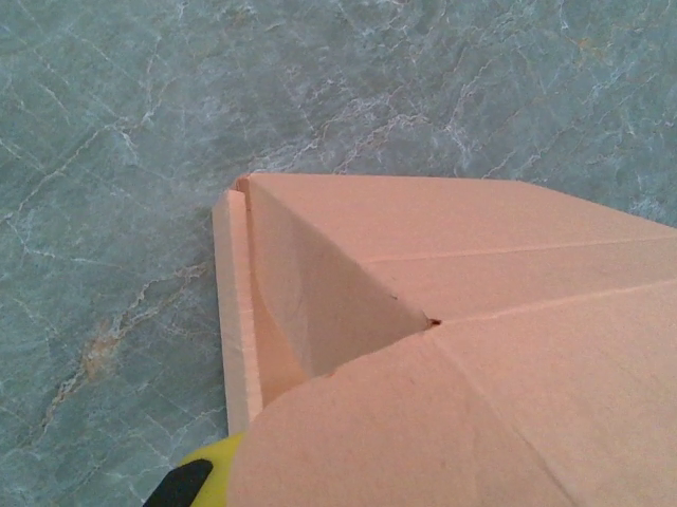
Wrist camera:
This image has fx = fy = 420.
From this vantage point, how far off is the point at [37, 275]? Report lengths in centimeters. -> Maybe 14.8 cm.
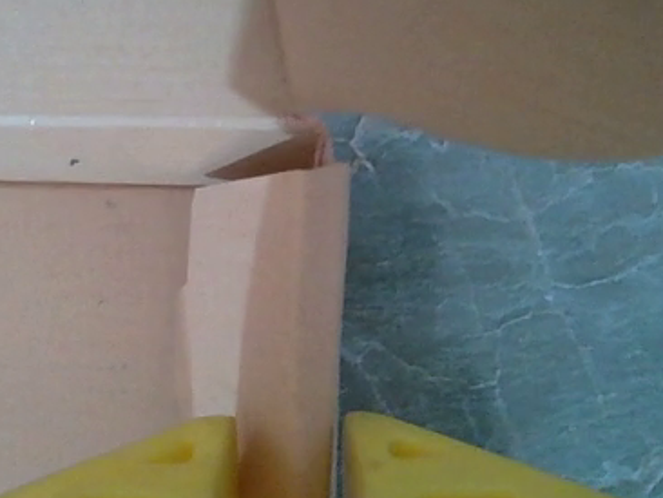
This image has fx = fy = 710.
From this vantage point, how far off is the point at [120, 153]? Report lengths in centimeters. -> Maybe 12.4 cm.
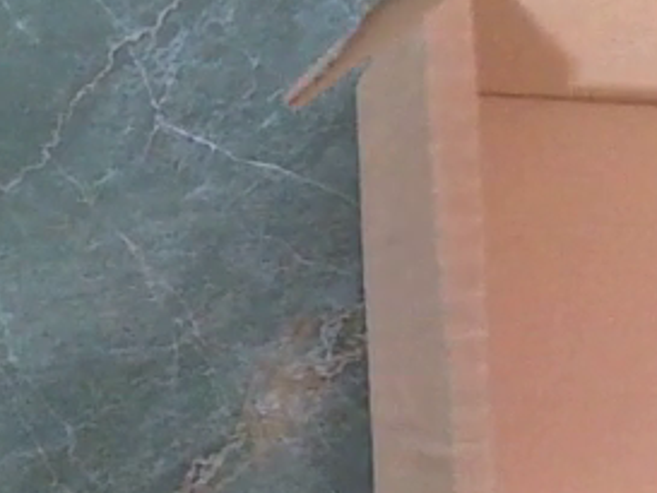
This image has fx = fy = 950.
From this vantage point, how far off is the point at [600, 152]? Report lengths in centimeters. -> Maybe 15.7 cm.
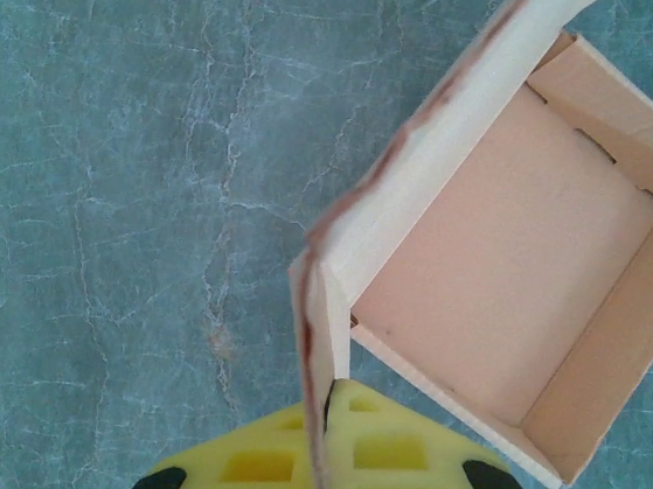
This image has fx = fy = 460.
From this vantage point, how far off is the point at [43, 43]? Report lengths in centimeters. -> Maybe 20.0 cm.
